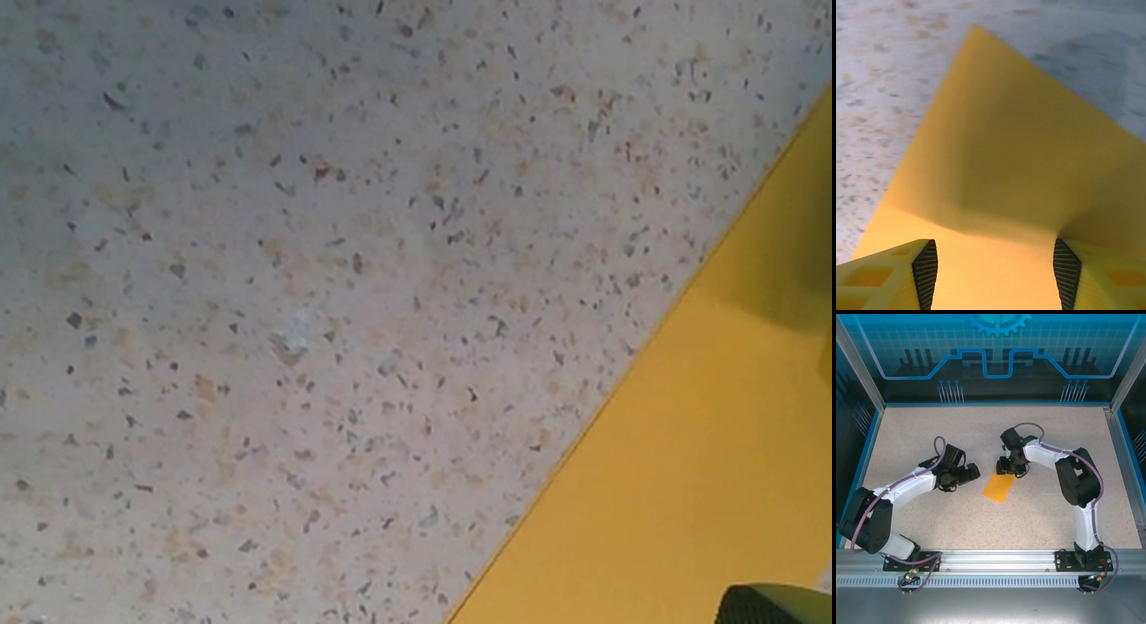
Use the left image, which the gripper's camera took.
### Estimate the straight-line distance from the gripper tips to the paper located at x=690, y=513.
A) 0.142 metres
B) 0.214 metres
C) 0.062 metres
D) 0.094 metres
A

